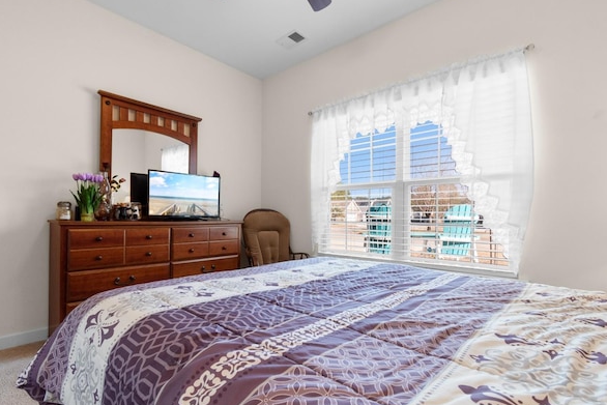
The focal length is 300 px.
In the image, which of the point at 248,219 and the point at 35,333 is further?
the point at 248,219

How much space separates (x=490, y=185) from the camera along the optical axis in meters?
2.37

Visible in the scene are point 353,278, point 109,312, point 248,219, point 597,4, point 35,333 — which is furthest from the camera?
point 248,219

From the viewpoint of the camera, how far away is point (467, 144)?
8.09 ft

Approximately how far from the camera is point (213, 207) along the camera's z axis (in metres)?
3.33

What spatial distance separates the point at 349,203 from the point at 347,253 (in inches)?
21.6

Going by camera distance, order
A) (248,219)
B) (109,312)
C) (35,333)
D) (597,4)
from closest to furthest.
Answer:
(109,312) < (597,4) < (35,333) < (248,219)

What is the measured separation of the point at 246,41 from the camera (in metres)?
3.33

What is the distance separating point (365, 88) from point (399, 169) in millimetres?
932

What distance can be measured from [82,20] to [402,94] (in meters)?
2.95

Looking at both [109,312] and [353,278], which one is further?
[353,278]

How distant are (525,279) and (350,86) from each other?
240 centimetres

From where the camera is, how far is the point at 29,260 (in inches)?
95.3

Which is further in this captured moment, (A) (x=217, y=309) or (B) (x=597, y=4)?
(B) (x=597, y=4)

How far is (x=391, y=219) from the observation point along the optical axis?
3.02 metres

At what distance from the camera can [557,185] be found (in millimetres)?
2158

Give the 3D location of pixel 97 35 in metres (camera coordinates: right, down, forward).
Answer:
(-1.88, -1.52, 2.78)

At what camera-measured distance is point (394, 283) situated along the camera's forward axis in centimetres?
150

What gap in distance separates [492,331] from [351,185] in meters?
2.53

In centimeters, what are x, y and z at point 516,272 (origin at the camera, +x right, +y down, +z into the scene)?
(160, 53, 227)

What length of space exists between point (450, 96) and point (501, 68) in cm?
39

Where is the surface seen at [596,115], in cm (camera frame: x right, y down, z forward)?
(196, -58, 204)

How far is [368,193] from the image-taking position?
3208mm
